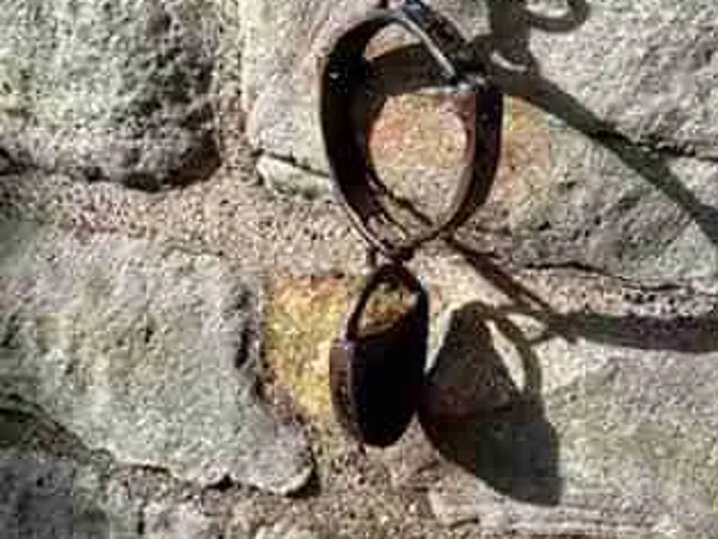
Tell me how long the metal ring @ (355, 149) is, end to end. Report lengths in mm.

145 mm

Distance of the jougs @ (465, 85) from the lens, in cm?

119.6 cm

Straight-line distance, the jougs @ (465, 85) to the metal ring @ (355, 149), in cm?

12.2 cm

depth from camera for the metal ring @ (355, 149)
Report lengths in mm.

1291 mm

